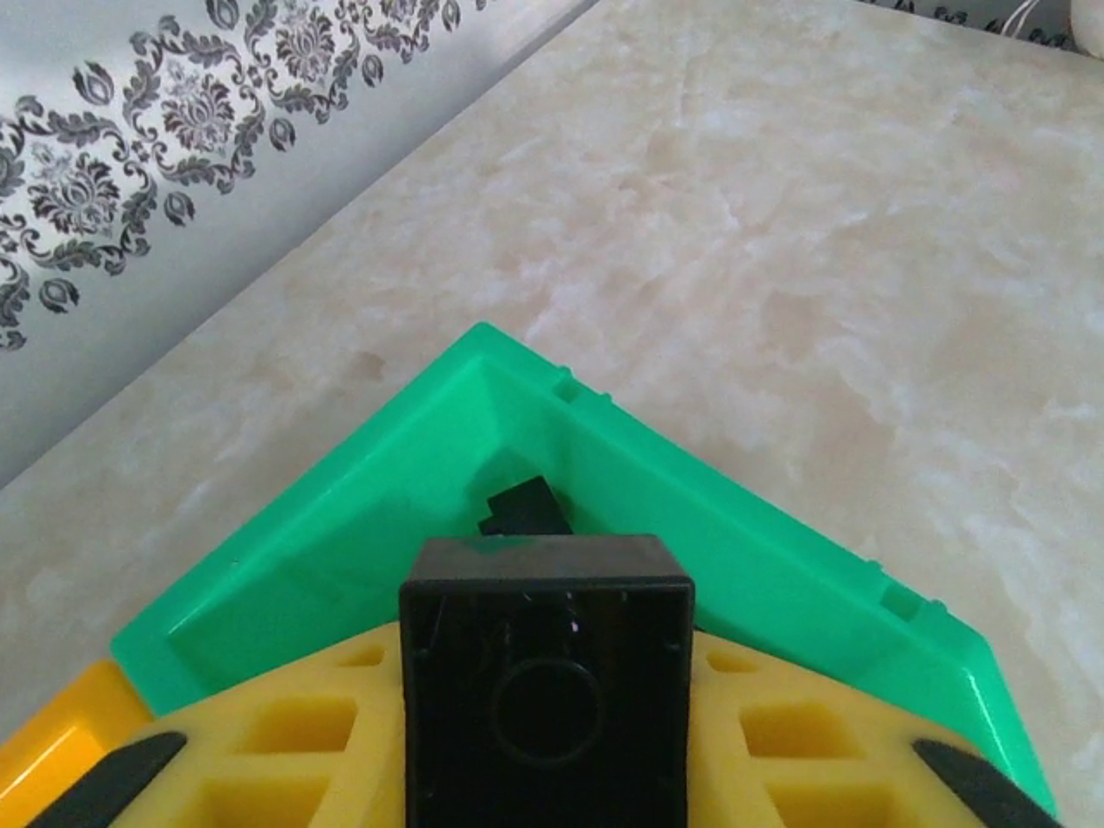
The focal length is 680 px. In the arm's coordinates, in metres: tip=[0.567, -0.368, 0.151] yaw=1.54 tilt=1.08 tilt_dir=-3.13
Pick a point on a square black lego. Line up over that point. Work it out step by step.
Square black lego: pixel (547, 664)
Going straight down, the gripper lands at: (546, 667)
Error right in the picture ~ 0.001 m
Error up in the picture ~ -0.007 m
Picture right, in the arm's axes = (cos(yaw), sin(yaw)) = (cos(1.54), sin(1.54)) = (0.031, 1.000)
Picture up, in the arm's axes = (-sin(yaw), cos(yaw)) = (-1.000, 0.031)
Move = error right * picture right + error up * picture up = 0.001 * (0.031, 1.000) + (-0.007) * (-1.000, 0.031) = (0.007, 0.001) m
Target = tip + move = (0.567, -0.368) + (0.007, 0.001) = (0.574, -0.367) m
Length of the move = sqrt(0.007**2 + 0.001**2) = 0.007 m
Already lined up (within 0.02 m)? 0.007 < 0.02, so yes
